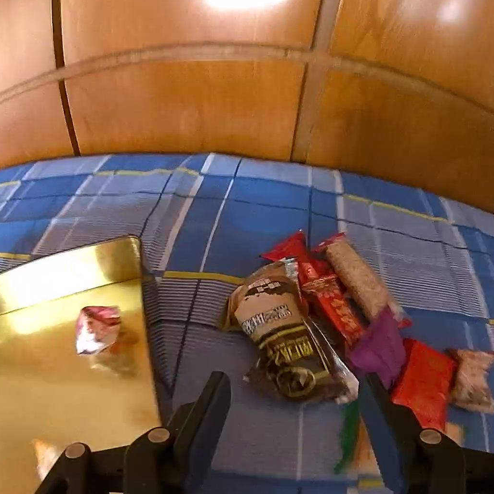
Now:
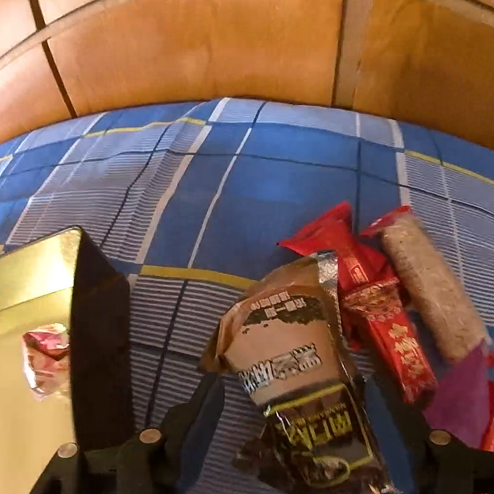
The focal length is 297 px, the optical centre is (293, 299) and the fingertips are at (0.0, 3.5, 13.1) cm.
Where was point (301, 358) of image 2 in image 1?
[279, 311]
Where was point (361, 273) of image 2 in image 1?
[313, 272]
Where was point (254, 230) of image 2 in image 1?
[242, 248]
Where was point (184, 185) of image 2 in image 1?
[189, 219]
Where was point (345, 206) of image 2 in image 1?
[301, 233]
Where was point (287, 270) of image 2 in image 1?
[267, 268]
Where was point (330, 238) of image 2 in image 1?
[292, 251]
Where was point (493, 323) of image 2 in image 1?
[409, 305]
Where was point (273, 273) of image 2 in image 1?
[258, 270]
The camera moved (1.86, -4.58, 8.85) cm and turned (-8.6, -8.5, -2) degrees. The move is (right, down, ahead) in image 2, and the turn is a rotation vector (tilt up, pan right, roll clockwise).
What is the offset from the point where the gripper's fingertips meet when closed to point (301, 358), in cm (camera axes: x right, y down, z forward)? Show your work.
Same point in image 1: (279, 311)
Lens distortion: small
With the camera's turn undone = (279, 311) rotated by (8.6, 8.5, 2) degrees = (324, 266)
Shift in y = 266 − 358 = -92 px
Pixels from centre = 266 − 299 = -33 px
Depth = (focal length × move down − pixels from centre × move ahead) ÷ shift = (297 × (-4.58) − (-33) × 8.85) ÷ (-92) = (-1360.26 − (-292.05)) ÷ (-92) = -1068.21 ÷ (-92) = 11.6 cm
Right of the camera = (x − centre x) × depth ÷ focal length = (301 − 293) × 11.6 ÷ 297 = 0.3 cm
Down from the camera = (y − centre y) × depth ÷ focal length = (358 − 299) × 11.6 ÷ 297 = 2.3 cm
Offset = (right, down, depth) − fingertips = (0.3, 2.3, 11.6) − (0.0, 3.5, 13.1) = (0.3, -1.2, -1.5) cm
Would closing now pinch that exact spot? maybe
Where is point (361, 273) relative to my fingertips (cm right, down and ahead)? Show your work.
Same point in image 1: (313, 272)
Lens distortion: small
With the camera's turn undone = (313, 272) rotated by (8.6, 8.5, 2) degrees = (361, 226)
Shift in y = 226 − 273 = -47 px
Pixels from centre = 226 − 299 = -73 px
Depth = (focal length × move down − pixels from centre × move ahead) ÷ shift = (297 × (-4.58) − (-73) × 8.85) ÷ (-47) = (-1360.26 − (-646.05)) ÷ (-47) = -714.21 ÷ (-47) = 15.2 cm
Right of the camera = (x − centre x) × depth ÷ focal length = (361 − 293) × 15.2 ÷ 297 = 3.5 cm
Down from the camera = (y − centre y) × depth ÷ focal length = (273 − 299) × 15.2 ÷ 297 = -1.3 cm
Offset = (right, down, depth) − fingertips = (3.5, -1.3, 15.2) − (0.0, 3.5, 13.1) = (3.5, -4.8, 2.1) cm
Would closing now pinch that exact spot? no
